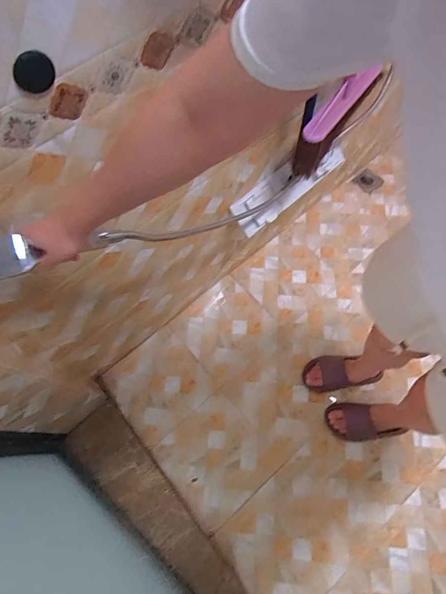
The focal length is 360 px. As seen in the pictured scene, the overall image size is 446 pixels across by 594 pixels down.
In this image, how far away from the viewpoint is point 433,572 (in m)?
1.043

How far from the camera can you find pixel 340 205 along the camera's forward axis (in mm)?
1448

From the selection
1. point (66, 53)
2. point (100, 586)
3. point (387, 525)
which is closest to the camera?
point (66, 53)

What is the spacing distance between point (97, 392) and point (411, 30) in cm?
117.0

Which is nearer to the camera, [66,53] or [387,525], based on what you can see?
[66,53]

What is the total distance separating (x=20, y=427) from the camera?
2.913 ft

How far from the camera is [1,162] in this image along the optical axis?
47.8 centimetres

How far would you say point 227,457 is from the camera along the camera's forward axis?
1157 mm

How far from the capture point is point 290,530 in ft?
3.555

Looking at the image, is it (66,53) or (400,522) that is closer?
(66,53)

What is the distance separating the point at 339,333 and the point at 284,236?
41.7cm

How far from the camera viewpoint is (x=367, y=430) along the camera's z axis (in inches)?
44.71

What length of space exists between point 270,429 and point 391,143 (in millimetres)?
1212

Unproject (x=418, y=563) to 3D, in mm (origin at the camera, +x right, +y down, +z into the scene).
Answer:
(545, 741, 1050)

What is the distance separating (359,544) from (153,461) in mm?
636

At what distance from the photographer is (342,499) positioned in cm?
110.4

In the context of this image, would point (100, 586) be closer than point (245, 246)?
Yes

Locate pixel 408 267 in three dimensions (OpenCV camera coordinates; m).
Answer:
(0.341, -0.055, 0.667)

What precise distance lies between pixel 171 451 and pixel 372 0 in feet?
3.872

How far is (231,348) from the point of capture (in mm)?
1262

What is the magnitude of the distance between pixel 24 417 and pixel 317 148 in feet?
3.004

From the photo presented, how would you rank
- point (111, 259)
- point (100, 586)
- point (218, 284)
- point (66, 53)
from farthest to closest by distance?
point (218, 284)
point (100, 586)
point (111, 259)
point (66, 53)

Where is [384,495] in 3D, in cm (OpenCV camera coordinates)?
(47.9, 58.5, 110.6)
